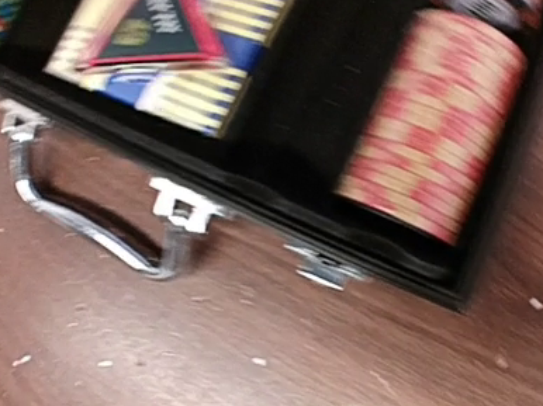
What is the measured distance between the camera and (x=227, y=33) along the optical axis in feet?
0.557

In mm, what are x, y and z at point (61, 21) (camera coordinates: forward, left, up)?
(203, 103, 85)

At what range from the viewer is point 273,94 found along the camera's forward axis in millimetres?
173

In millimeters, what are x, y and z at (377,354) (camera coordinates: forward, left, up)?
(170, -39, -57)

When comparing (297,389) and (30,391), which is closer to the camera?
(297,389)

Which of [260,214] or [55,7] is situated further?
[55,7]

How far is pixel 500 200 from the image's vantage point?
13.6 cm

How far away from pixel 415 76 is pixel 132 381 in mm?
165

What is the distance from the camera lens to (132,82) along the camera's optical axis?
0.178 m

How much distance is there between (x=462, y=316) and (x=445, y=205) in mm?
57

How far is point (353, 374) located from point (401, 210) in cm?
7.5

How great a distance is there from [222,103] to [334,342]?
9.7 cm

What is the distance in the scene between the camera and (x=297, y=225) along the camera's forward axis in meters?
0.150

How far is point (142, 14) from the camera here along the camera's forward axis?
0.179 metres

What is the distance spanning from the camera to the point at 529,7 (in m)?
0.135

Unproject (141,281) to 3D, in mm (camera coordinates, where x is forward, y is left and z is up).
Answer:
(197, 56, -33)

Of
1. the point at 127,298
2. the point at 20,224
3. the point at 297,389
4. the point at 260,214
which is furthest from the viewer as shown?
the point at 20,224

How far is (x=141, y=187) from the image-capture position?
20.2cm

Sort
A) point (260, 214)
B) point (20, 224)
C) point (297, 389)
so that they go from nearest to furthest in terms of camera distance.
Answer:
point (260, 214) < point (297, 389) < point (20, 224)

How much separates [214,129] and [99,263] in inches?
3.34

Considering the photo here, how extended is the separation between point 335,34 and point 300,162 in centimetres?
5.4

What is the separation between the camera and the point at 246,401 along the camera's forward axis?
17.9cm

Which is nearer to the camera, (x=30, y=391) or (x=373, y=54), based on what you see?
(x=373, y=54)
